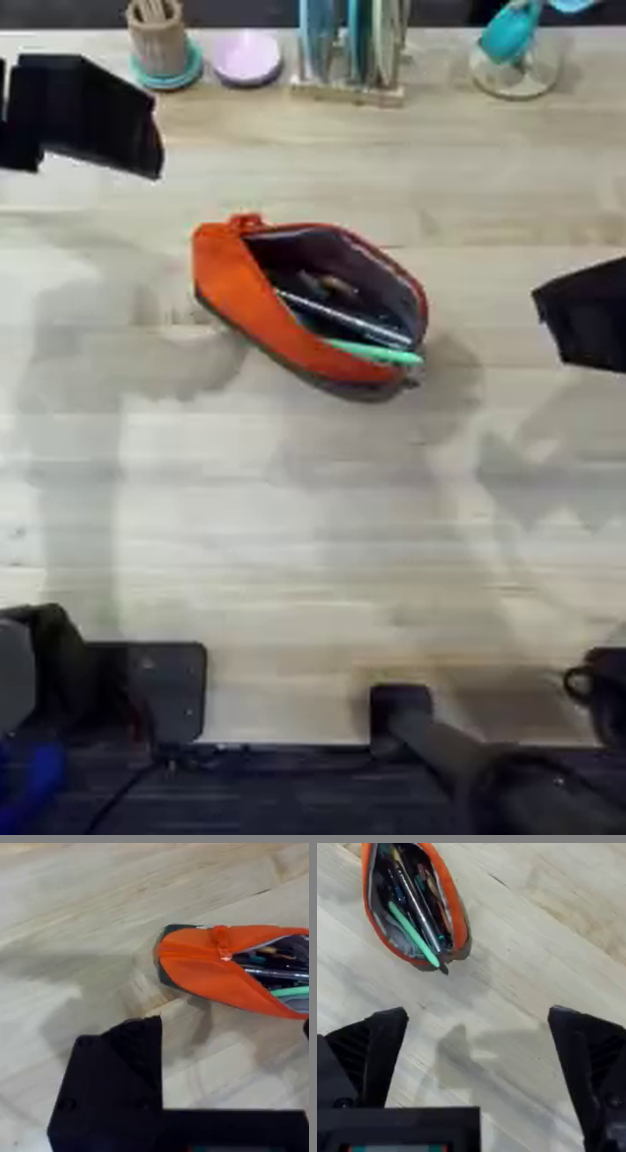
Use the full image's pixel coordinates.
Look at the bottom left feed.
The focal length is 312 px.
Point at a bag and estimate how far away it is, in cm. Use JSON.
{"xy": [203, 972], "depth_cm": 34.7}
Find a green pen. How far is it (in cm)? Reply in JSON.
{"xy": [304, 991], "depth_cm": 40.9}
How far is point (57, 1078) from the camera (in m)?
0.374
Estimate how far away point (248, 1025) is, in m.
0.444
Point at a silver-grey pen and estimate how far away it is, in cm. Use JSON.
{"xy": [287, 975], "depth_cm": 40.0}
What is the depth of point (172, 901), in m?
0.409
